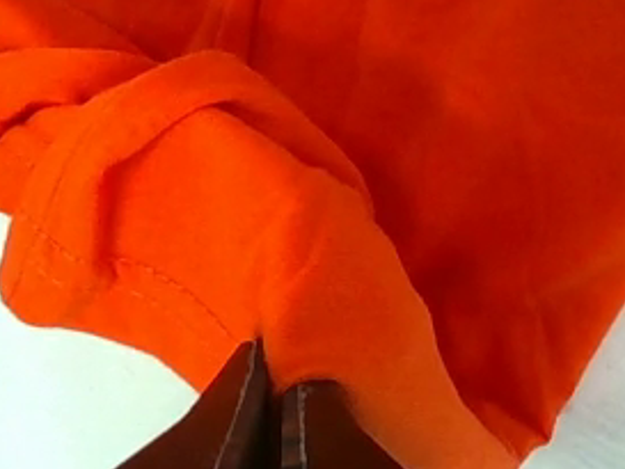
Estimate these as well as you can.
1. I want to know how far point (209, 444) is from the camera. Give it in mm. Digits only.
97
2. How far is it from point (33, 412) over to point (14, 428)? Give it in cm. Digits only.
1.9
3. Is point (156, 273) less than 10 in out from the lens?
Yep.
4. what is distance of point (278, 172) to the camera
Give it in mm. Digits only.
146
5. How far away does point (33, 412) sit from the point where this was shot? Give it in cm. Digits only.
37.6
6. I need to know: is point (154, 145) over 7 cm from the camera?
Yep.
